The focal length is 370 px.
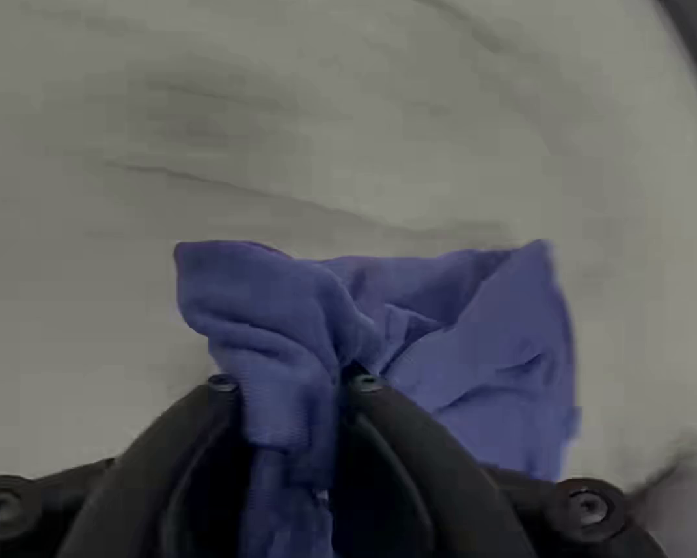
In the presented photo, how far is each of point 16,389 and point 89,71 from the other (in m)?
0.228

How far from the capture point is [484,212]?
11.50 inches

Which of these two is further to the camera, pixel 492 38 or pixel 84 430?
pixel 492 38

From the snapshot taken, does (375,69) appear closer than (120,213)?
No

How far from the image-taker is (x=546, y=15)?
41.4 cm

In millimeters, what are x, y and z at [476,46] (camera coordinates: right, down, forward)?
(147, -238, 330)

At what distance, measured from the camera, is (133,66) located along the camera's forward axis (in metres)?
0.204

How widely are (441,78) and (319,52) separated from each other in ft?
0.389

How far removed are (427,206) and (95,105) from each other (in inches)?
9.99

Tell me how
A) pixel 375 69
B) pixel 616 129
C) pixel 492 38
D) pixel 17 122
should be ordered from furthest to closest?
pixel 616 129 → pixel 492 38 → pixel 375 69 → pixel 17 122

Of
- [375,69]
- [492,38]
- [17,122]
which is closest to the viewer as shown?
[17,122]

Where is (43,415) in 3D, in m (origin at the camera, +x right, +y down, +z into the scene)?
(-0.178, 0.096, 0.169)

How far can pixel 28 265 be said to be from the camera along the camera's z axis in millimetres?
172

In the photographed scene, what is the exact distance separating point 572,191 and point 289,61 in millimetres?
308

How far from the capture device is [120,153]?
0.651 ft

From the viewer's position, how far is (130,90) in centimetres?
20.3

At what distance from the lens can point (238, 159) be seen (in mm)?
227

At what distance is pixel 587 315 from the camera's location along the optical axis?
32.2 cm

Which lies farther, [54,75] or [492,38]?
[492,38]

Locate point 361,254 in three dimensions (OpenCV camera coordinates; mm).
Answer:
(9, -16, 249)

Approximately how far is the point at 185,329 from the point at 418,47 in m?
0.310

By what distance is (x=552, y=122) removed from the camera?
351mm

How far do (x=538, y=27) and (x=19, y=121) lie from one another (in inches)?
23.67
